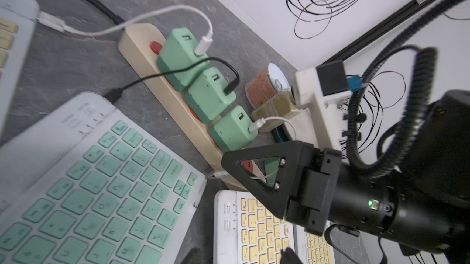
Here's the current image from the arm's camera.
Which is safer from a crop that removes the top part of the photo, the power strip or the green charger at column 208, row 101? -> the green charger
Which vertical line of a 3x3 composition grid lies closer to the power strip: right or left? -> left
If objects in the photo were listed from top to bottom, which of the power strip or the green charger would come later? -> the green charger
